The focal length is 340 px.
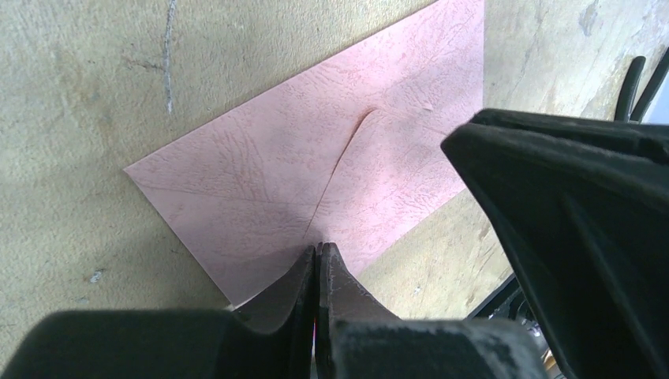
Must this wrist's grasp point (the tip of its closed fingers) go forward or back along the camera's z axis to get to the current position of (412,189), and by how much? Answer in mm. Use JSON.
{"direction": "forward", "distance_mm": 33}

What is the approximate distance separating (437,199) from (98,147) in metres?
0.167

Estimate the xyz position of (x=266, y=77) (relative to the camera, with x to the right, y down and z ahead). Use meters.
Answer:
(-0.023, -0.036, 0.107)

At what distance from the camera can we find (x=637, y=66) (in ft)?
1.120

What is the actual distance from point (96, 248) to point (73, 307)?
0.77 inches

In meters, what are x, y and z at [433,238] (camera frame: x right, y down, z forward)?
(0.060, 0.029, 0.218)

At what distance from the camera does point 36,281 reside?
8.9 cm

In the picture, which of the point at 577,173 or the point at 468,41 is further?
the point at 468,41

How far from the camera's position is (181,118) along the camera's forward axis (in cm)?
9.6

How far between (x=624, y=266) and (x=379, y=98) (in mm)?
98

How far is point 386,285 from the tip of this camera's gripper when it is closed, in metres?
0.073

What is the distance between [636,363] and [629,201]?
41 mm

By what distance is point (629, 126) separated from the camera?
0.082 metres

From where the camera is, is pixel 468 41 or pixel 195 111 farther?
pixel 468 41

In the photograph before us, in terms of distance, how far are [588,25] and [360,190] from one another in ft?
0.749

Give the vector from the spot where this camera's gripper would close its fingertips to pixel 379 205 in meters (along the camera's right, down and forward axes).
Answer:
(0.028, -0.018, 0.020)

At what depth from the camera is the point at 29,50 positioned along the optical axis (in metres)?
0.072

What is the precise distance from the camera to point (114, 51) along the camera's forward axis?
0.266 ft

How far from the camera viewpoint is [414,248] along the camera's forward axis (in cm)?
20.8

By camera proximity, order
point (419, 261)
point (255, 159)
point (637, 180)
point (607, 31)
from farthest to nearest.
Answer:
point (607, 31), point (419, 261), point (255, 159), point (637, 180)

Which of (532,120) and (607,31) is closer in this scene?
(532,120)

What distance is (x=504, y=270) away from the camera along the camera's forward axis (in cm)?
34.3

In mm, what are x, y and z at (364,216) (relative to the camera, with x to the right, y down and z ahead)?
(12, 12, 164)

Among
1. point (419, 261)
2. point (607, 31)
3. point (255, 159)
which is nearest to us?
point (255, 159)

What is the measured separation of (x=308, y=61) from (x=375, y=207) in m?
0.079

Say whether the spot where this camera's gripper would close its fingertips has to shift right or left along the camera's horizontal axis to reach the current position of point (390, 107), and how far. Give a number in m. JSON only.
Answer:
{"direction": "right", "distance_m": 0.030}

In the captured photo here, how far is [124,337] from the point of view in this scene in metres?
0.032
